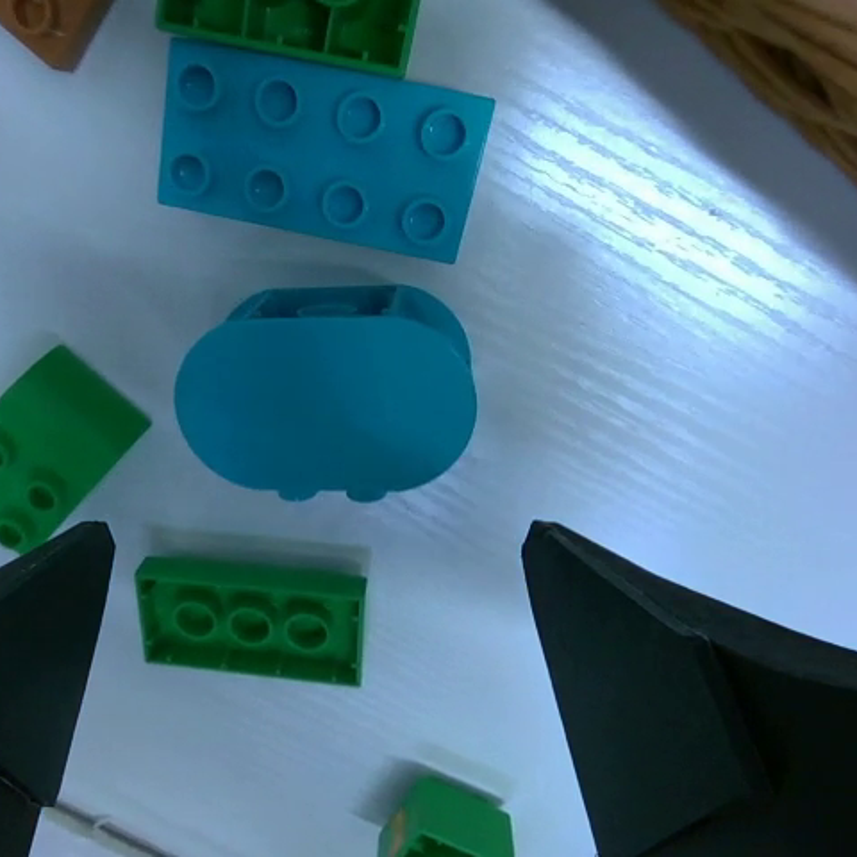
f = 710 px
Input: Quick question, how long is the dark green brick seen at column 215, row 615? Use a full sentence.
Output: The length of the dark green brick seen at column 215, row 615 is about 6.3 cm.
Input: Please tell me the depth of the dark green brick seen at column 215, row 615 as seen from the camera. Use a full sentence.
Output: In camera coordinates, the dark green brick seen at column 215, row 615 has a depth of 19.4 cm.
